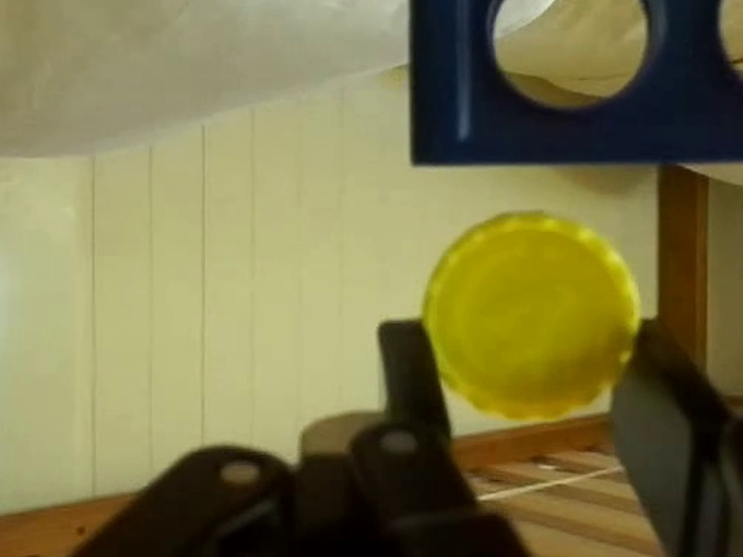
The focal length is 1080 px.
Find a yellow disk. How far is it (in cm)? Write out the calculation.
Position in the image: (531, 300)
Endpoints: (497, 414), (562, 219)
Apparent span = sqrt((562 - 497)^2 + (414 - 219)^2) = 206 px
Real span ≈ 3.1 cm
Distance = focal length * real span / apparent span = 1080 * 3.1 / 206 = 16.3 cm
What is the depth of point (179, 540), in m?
0.107
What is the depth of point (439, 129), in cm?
17.1
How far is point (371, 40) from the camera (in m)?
0.518
